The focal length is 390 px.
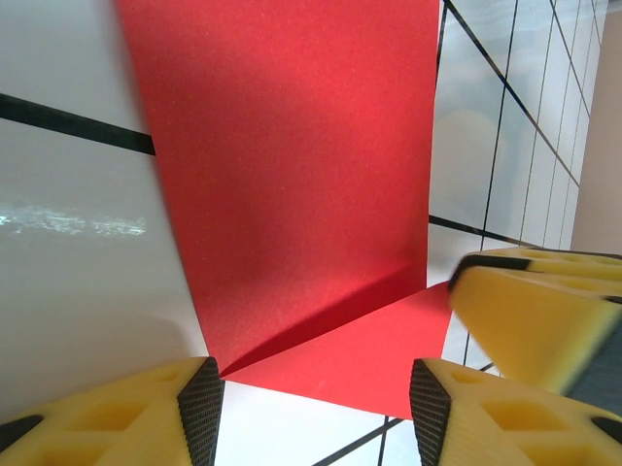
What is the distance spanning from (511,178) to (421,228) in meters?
0.15

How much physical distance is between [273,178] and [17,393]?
2.90 inches

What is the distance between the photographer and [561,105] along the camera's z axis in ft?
1.28

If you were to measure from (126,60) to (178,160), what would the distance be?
0.02m

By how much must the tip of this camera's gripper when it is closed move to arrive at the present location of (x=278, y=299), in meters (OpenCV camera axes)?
(-0.011, -0.015, 0.022)

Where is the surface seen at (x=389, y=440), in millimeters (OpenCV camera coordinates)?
(39, 99, 184)

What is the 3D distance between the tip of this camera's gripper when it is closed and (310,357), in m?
0.04

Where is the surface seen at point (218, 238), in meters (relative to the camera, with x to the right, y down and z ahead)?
(-0.023, 0.001, 0.098)

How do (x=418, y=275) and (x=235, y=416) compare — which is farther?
(x=418, y=275)

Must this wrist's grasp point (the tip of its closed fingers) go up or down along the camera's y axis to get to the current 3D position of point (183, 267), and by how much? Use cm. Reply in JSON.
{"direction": "up", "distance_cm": 2.6}

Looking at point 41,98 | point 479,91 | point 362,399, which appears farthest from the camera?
point 479,91

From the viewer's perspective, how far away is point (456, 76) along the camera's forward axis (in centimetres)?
19.3

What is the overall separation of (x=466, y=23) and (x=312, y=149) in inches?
5.40

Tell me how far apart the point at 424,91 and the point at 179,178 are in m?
0.12

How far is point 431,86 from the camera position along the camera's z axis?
172mm

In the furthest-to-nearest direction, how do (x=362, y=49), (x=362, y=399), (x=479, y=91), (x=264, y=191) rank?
1. (x=479, y=91)
2. (x=362, y=399)
3. (x=362, y=49)
4. (x=264, y=191)

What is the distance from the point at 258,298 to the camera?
11.0 cm

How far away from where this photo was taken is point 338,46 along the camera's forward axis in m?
0.12

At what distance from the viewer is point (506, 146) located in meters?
0.27

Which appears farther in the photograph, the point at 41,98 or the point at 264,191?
the point at 264,191

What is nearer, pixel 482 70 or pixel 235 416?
pixel 235 416

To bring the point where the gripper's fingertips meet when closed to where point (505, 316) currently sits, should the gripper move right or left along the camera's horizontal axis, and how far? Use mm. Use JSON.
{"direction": "right", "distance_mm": 53}

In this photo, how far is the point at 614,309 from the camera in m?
0.09

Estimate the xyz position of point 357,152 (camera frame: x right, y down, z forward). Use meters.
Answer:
(0.017, -0.029, 0.135)

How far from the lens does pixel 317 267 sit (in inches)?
4.99

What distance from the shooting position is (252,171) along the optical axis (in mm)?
103
